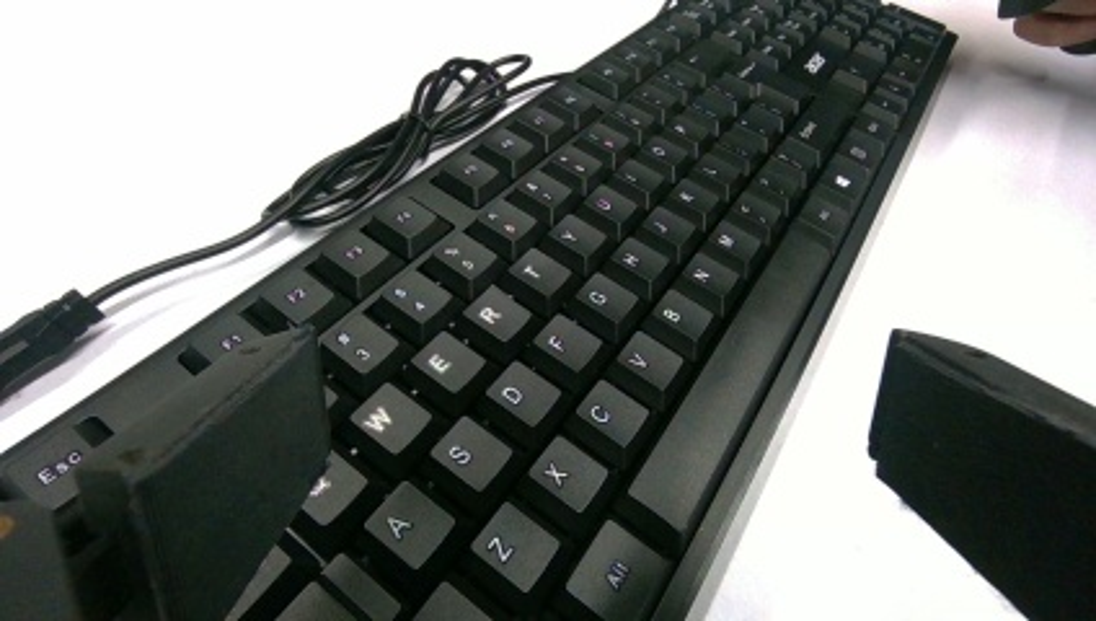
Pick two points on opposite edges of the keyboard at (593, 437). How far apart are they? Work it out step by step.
Physical size ~ 13.8 cm
Edge pixels: (416, 176), (697, 589)
Size in pixels = sqrt((697 - 416)**2 + (589 - 176)**2) = 500 px
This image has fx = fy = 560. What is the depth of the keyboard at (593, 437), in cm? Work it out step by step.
Distance = focal length * physical size / size in pixels = 560 * 13.8 / 500 = 15.5 cm
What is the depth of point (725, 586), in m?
0.13
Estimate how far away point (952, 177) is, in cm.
24.6
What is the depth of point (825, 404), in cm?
16.4
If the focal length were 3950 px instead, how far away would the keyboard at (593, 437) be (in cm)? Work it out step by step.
Distance = focal length * physical size / size in pixels = 3950 * 13.8 / 500 = 109.0 cm
